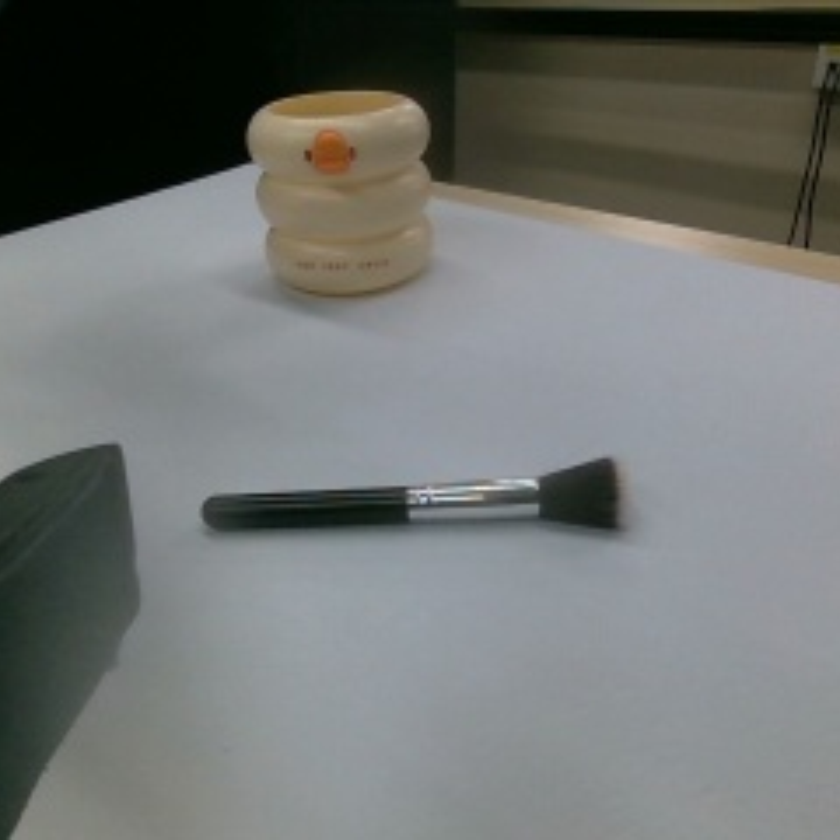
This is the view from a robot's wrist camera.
Question: Suppose a cable pulls the thin handle and the cup toward the lens at the same speed. Does the thin handle arrive first?
A: no B: yes
Answer: B: yes

Question: A time-of-flight sensor at the camera times light round trips. Which gives the longer round trip: the thin handle or the cup?
A: the thin handle B: the cup
Answer: B: the cup

